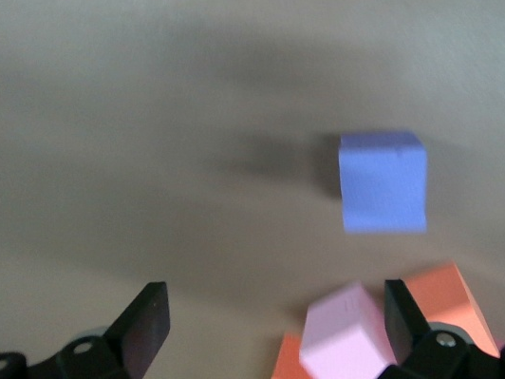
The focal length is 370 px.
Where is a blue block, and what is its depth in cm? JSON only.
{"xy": [382, 164], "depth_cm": 24.6}
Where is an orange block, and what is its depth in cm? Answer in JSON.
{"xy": [443, 297], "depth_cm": 29.1}
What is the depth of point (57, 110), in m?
0.352
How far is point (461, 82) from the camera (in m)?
0.280
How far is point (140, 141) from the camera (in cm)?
34.4
